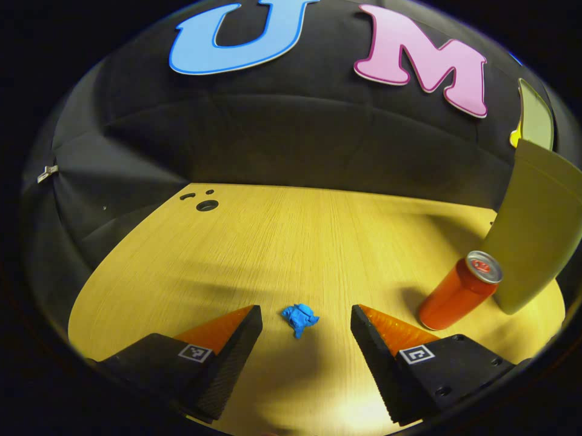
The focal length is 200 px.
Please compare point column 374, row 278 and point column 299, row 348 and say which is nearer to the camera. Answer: point column 299, row 348
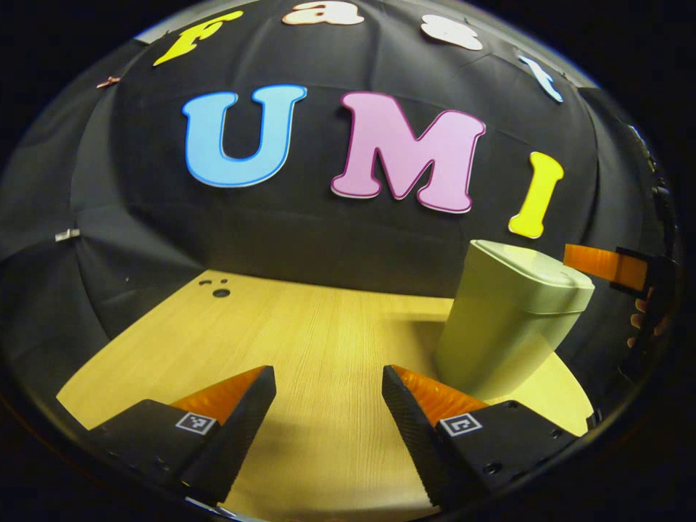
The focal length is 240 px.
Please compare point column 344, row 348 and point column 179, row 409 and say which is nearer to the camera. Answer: point column 179, row 409
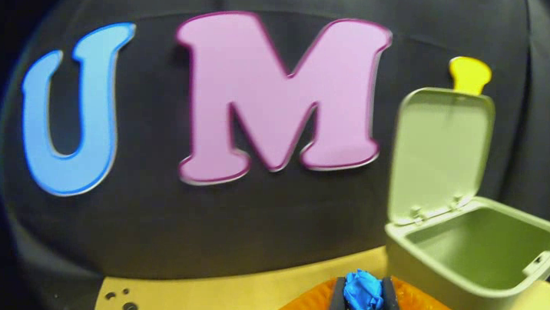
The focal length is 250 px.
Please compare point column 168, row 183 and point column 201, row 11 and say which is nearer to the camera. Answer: point column 201, row 11
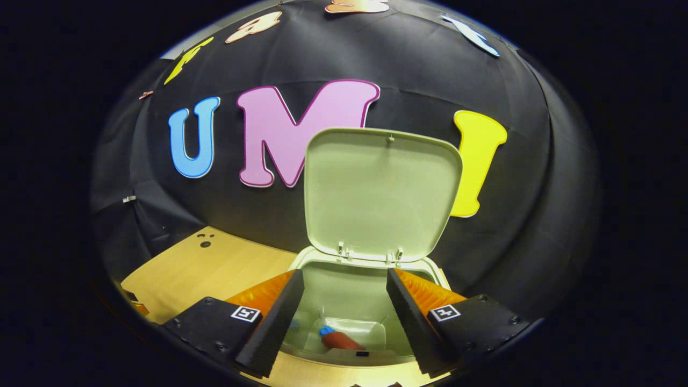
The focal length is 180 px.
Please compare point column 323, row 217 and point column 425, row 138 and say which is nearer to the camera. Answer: point column 425, row 138
